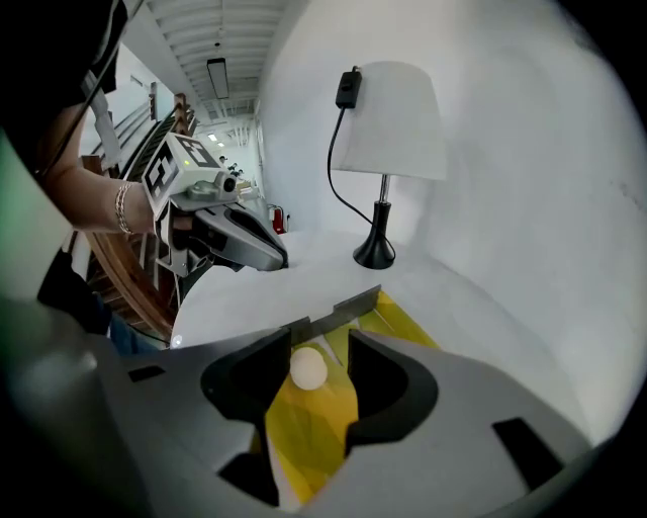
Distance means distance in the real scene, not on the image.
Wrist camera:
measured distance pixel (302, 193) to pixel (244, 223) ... 1011 mm
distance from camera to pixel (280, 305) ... 255 mm
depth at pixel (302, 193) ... 1097 mm
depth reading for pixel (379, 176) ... 444 mm
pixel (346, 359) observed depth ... 174 mm
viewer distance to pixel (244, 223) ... 181 mm
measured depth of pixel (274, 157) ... 1655 mm
